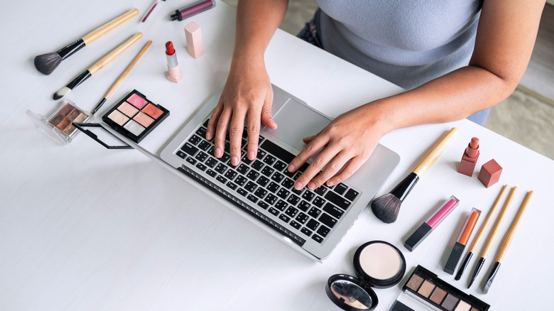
Next: overall length of the angled brush near <76, 45>.
[1] 2.0 centimeters [2] 4.4 centimeters [3] 21.4 centimeters [4] 9.7 centimeters
3

Next: overall length of the laptop keyboard.
[1] 15.7 centimeters [2] 49.5 centimeters [3] 27.9 centimeters
3

Next: overall length of the makeup brush near <506, 244>.
[1] 57.0 centimeters [2] 17.5 centimeters [3] 102.9 centimeters [4] 31.6 centimeters
2

Next: overall length of the silver laptop near <275, 181>.
[1] 3.8 centimeters [2] 33.1 centimeters [3] 16.1 centimeters [4] 7.8 centimeters
2

How wide is the makeup brush near <506, 244>, so I know how far to open the claw?
[1] 1.1 centimeters [2] 2.4 centimeters
1

From the camera, how far is the angled brush near <76, 45>?
[1] 224.6 centimeters [2] 46.2 centimeters [3] 78.3 centimeters [4] 132.6 centimeters
4

The pink eyeshadow palette near <135, 116> less wide than 14 centimeters?
[1] No [2] Yes
2

